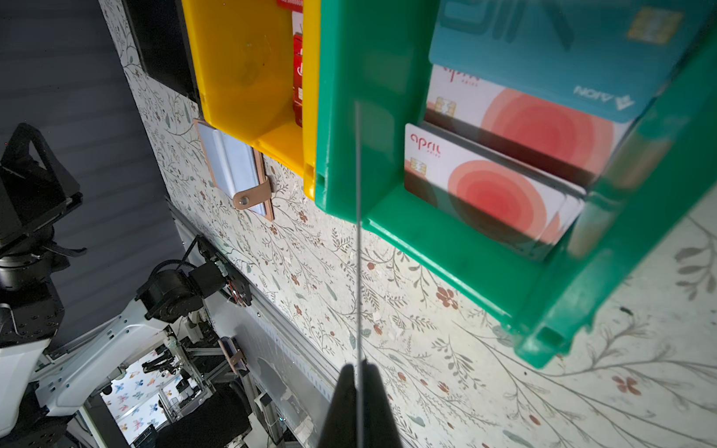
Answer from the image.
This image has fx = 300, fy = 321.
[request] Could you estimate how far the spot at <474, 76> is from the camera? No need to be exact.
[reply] It's about 5 inches away.
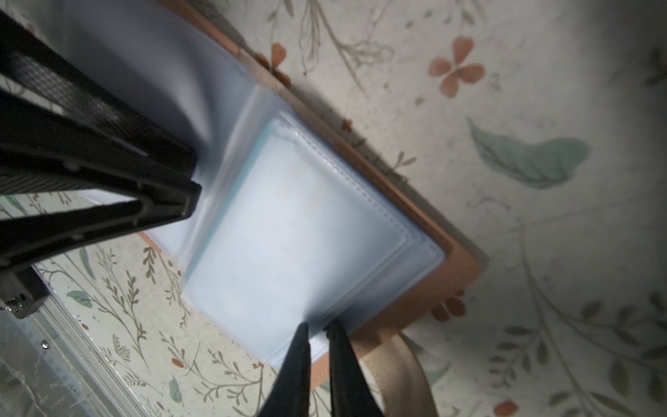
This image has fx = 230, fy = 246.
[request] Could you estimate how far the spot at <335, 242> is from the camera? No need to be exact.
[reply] It's about 3 inches away.
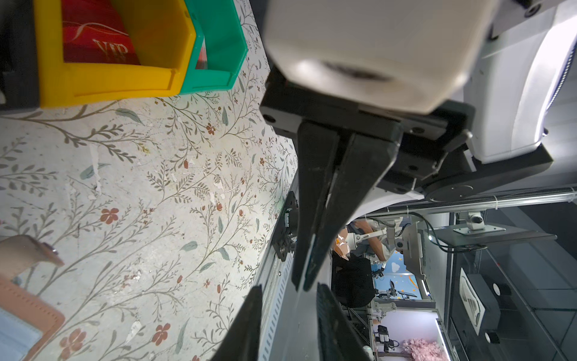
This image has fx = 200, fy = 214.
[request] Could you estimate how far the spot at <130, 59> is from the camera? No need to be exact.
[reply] It's about 8 inches away.
